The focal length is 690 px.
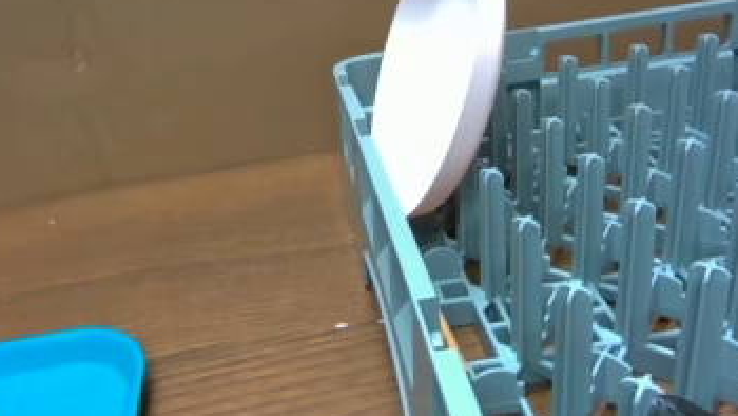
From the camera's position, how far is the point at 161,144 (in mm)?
607

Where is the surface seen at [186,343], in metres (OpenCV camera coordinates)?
(-0.111, 0.081, 0.409)

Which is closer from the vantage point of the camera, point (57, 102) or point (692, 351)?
point (692, 351)

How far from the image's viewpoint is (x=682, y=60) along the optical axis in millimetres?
552

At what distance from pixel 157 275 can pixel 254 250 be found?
71 mm

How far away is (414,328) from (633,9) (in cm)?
46.4

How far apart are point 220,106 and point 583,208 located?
0.344 metres

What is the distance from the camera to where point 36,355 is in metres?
0.396

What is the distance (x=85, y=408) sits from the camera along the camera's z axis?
0.364m

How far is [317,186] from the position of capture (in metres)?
0.576

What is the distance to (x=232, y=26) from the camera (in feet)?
1.856

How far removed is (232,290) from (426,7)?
0.766 ft

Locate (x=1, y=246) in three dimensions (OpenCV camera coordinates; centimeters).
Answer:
(-30.5, 3.2, 54.2)

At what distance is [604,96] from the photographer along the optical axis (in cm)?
47.2

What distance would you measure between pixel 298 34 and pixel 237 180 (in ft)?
0.455

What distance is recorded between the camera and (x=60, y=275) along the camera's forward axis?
1.615 ft

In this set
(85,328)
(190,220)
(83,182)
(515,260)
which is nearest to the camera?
(515,260)

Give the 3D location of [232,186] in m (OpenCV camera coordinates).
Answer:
(-0.120, -0.019, 0.593)

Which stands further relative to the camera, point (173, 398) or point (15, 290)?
point (15, 290)

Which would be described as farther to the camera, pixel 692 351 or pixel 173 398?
pixel 173 398

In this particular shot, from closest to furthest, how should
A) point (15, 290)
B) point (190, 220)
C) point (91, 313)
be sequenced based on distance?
point (91, 313)
point (15, 290)
point (190, 220)

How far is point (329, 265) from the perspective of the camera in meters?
0.469

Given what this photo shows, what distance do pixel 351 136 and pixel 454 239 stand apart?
93 mm
